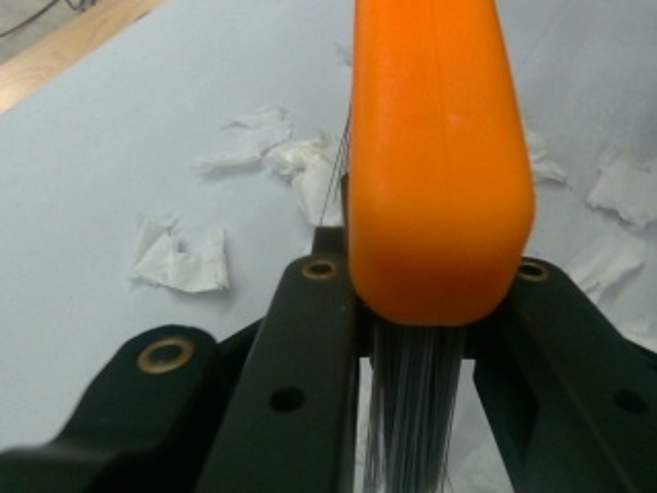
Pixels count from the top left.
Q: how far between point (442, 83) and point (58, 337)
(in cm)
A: 23.0 cm.
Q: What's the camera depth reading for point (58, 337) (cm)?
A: 22.9 cm.
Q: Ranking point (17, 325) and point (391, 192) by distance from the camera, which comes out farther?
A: Point (17, 325).
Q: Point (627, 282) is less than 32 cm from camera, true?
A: Yes.
